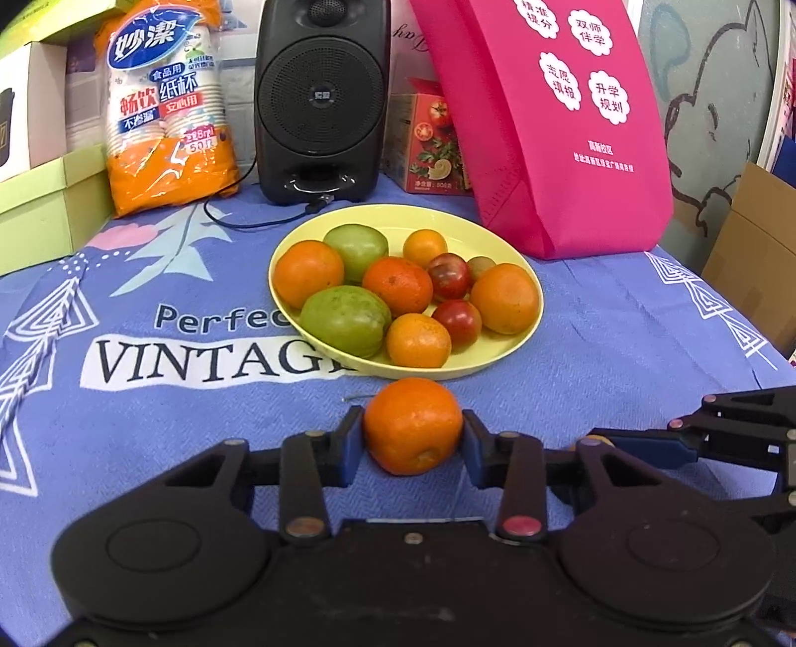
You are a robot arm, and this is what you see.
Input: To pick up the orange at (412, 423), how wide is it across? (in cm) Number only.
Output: 3.8
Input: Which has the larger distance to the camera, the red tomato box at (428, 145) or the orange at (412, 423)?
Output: red tomato box
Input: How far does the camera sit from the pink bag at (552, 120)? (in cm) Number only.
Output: 29.0
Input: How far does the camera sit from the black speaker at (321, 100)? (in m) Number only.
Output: 0.282
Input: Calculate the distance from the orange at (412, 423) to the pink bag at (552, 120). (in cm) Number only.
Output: 31.0
